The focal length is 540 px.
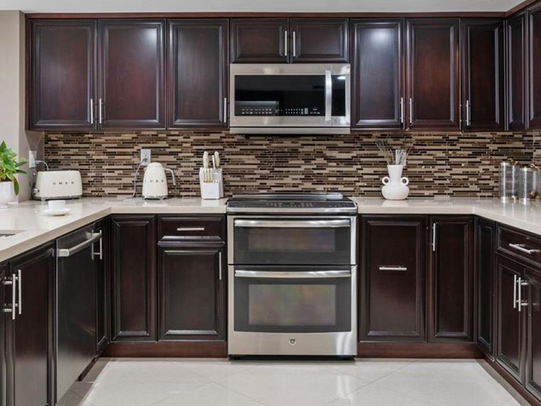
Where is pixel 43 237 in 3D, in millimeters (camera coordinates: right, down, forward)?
(-990, 143, 2382)

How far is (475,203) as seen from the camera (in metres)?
3.66

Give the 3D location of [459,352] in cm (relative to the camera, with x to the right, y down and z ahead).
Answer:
(117, 91, 354)

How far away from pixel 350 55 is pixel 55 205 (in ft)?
7.07

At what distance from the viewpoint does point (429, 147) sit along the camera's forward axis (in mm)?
4092

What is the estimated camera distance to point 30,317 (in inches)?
90.7

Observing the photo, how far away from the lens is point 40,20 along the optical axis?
146 inches

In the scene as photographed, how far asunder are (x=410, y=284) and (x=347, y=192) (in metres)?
0.93

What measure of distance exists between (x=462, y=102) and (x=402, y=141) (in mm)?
532

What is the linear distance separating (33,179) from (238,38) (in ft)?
5.87

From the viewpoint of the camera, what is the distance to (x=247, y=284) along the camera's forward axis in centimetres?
344

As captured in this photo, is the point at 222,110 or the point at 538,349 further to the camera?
the point at 222,110

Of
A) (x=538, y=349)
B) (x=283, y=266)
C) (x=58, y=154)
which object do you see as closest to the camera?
(x=538, y=349)

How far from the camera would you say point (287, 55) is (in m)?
3.70

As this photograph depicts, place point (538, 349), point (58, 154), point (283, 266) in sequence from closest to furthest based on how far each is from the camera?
1. point (538, 349)
2. point (283, 266)
3. point (58, 154)

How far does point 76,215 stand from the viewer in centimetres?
300

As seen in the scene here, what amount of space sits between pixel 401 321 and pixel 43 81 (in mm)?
2911

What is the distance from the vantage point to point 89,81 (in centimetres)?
377

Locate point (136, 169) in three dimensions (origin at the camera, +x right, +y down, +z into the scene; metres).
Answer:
(-1.02, -0.26, 4.10)

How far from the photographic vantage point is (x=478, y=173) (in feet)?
13.5

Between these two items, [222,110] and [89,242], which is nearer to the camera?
[89,242]

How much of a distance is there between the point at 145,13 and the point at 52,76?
80 centimetres
